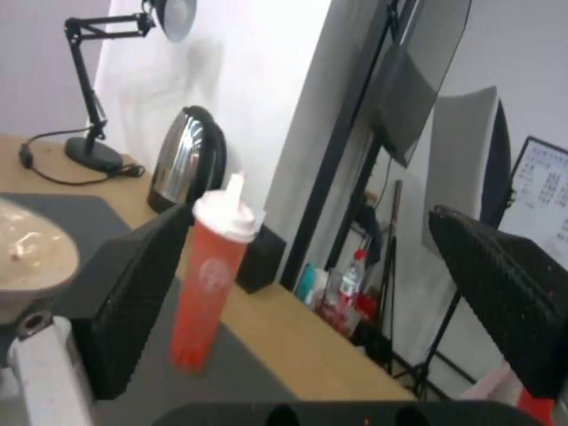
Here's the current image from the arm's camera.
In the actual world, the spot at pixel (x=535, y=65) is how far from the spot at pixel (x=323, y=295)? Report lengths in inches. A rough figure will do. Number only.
85
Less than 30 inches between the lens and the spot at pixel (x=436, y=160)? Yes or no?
no
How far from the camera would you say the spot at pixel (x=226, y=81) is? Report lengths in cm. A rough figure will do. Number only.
86
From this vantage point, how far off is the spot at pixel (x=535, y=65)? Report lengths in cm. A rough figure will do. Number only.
202
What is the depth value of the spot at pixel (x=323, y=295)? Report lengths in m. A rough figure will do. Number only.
1.02
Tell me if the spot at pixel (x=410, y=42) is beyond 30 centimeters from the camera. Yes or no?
yes
